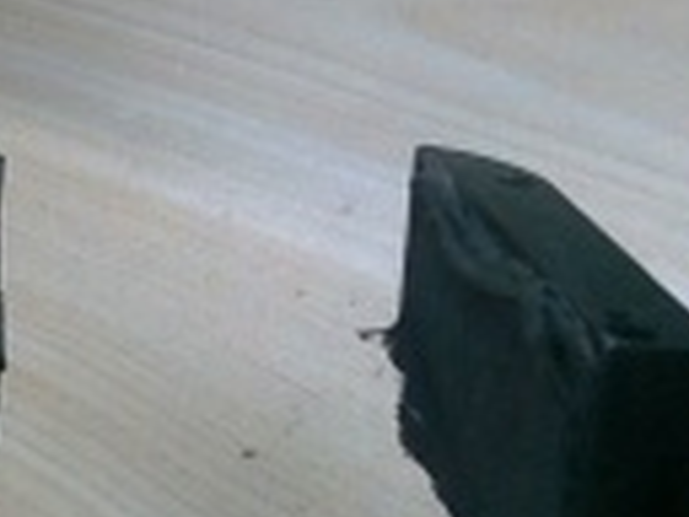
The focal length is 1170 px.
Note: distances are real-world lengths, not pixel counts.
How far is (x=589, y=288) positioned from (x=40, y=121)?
163 millimetres

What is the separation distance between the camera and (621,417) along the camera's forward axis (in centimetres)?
7.4

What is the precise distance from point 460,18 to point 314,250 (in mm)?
54

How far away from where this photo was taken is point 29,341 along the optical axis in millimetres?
192

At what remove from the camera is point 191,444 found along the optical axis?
17.7 cm

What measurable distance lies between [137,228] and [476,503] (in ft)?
0.405

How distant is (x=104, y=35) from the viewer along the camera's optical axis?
9.06 inches

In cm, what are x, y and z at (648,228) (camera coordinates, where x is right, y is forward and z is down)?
(4.3, 18.5, -0.5)

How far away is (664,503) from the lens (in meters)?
0.077

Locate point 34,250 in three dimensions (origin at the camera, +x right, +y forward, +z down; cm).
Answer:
(-5.5, 20.3, -0.1)

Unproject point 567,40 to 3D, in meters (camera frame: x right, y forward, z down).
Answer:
(0.037, 0.207, -0.037)

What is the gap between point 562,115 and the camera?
19.9 centimetres

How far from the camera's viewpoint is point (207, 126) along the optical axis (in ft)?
0.694

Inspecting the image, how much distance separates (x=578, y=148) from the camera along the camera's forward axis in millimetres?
195

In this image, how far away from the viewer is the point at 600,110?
19.8cm
